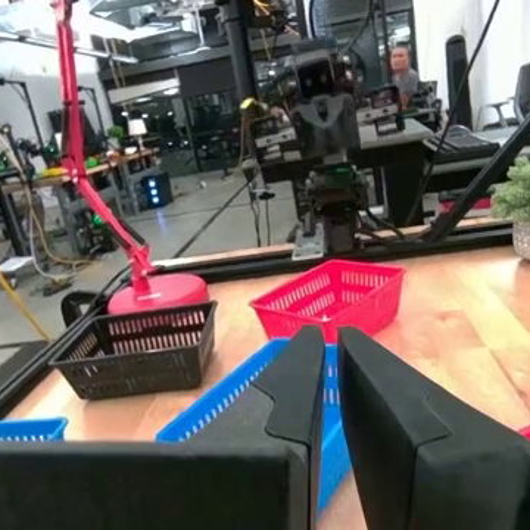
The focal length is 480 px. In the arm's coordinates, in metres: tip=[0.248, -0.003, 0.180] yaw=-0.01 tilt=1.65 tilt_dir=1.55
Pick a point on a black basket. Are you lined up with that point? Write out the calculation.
Black basket: at (117, 370)
Where the gripper would land if lowered straight down: below the image
Offset right in the image ≈ -0.199 m
Offset up in the image ≈ 0.320 m
Image right, in the arm's axes = (cos(yaw), sin(yaw)) = (cos(-0.01), sin(-0.01)) = (1.000, -0.010)
Image up, in the arm's axes = (-sin(yaw), cos(yaw)) = (0.010, 1.000)
Move = offset right × image right + offset up × image up = -0.199 × (1.000, -0.010) + 0.320 × (0.010, 1.000) = (-0.196, 0.322) m
Goal = tip + move = (0.248, -0.003) + (-0.196, 0.322) = (0.052, 0.319) m
Length of the move = √((-0.196)² + 0.322²) = 0.377 m
Lined up (within 0.02 m)? 0.377 ≥ 0.02, so no
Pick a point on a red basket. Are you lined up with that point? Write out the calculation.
Red basket: at (358, 308)
Where the gripper would land if lowered straight down: below the image
Offset right in the image ≈ 0.044 m
Offset up in the image ≈ 0.357 m
Image right, in the arm's axes = (cos(yaw), sin(yaw)) = (cos(-0.01), sin(-0.01)) = (1.000, -0.010)
Image up, in the arm's axes = (-sin(yaw), cos(yaw)) = (0.010, 1.000)
Move = offset right × image right + offset up × image up = 0.044 × (1.000, -0.010) + 0.357 × (0.010, 1.000) = (0.048, 0.357) m
Goal = tip + move = (0.248, -0.003) + (0.048, 0.357) = (0.296, 0.354) m
Length of the move = √(0.048² + 0.357²) = 0.360 m
Lined up (within 0.02 m)? 0.360 ≥ 0.02, so no
